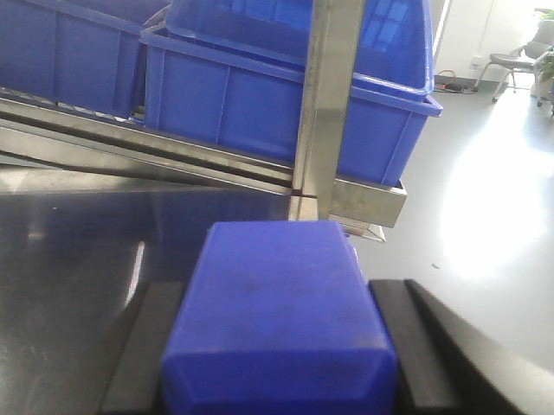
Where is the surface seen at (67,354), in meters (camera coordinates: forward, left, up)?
(0.363, 0.176, -0.136)

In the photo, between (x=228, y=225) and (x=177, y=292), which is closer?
(x=177, y=292)

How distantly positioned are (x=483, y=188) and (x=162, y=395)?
2.708m

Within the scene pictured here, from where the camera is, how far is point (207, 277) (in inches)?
3.90

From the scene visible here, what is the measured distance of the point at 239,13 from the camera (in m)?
0.922

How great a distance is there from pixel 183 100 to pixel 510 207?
2.137m

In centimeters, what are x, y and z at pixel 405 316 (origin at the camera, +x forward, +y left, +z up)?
(9.4, -2.8, -2.7)

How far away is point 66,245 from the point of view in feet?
1.636

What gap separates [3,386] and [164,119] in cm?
46.2

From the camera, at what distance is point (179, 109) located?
69.6 centimetres

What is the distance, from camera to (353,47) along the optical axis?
21.99 inches

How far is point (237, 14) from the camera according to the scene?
0.920 m

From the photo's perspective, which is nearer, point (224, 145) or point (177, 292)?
point (177, 292)

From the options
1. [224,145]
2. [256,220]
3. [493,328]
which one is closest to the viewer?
[256,220]

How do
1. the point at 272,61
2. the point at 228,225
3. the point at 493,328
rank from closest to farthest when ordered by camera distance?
the point at 228,225, the point at 272,61, the point at 493,328

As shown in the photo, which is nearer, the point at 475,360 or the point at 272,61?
the point at 475,360

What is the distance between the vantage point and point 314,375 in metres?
0.076

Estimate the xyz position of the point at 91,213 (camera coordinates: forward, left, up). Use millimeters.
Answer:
(569, 245, -26)

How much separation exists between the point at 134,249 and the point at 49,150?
0.280 m

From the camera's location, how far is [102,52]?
71.0 cm

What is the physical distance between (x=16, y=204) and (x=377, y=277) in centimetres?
138.6

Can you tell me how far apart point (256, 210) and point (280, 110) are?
6.88 inches

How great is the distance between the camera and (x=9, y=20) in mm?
680
